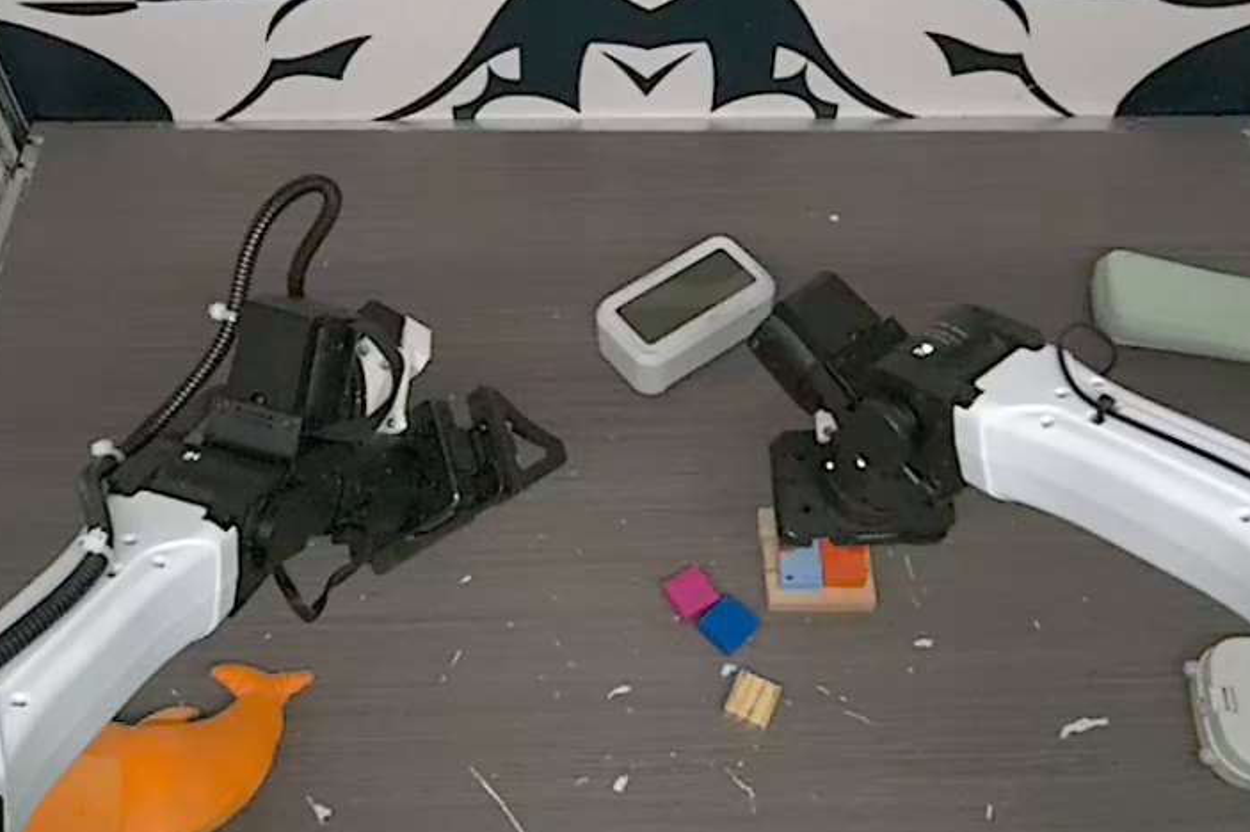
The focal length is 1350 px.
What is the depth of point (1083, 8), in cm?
118.7
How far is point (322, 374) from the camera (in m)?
0.699
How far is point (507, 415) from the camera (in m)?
0.788
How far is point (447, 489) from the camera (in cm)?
74.7
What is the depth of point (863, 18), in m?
1.199
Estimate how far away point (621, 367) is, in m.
1.051
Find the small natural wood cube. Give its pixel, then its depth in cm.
(751, 699), 88.3 cm
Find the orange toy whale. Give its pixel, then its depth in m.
(127, 804), 0.796 m
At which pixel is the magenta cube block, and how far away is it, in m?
(692, 594), 0.939 m
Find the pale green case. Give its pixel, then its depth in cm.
(1172, 301), 108.3 cm
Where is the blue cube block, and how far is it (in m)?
(728, 624), 0.931 m
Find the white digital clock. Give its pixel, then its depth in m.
(692, 308), 1.047 m
